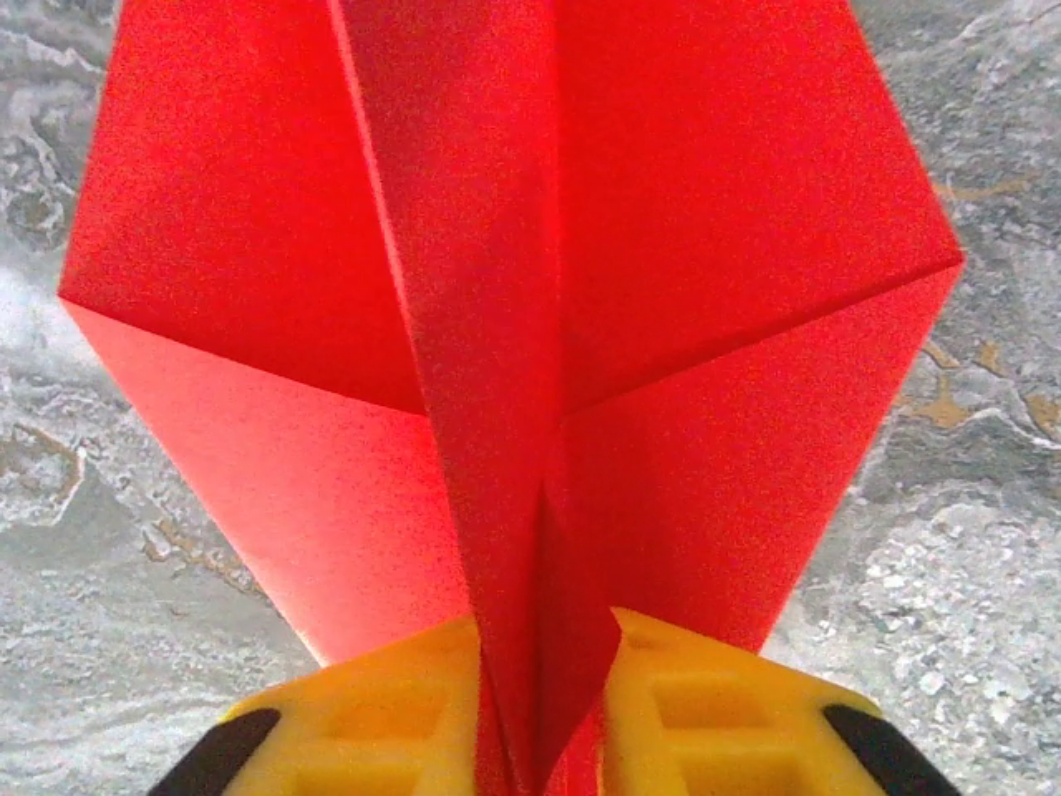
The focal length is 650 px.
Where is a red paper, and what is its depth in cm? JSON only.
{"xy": [521, 314], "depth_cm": 7.3}
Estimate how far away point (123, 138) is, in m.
0.083
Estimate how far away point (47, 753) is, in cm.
10.5
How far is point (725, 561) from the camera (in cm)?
8.9
